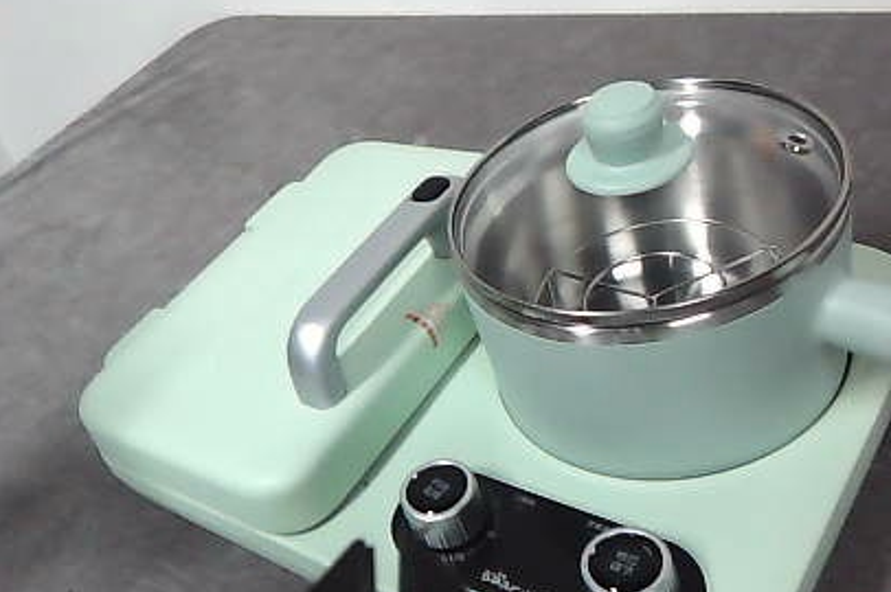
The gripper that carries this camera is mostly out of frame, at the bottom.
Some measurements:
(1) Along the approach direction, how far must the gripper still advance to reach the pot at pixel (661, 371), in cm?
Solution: about 23.1 centimetres
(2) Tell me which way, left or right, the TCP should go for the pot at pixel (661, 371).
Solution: right
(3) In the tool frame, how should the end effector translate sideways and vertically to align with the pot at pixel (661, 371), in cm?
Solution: 10.3 centimetres right, 7.3 centimetres down
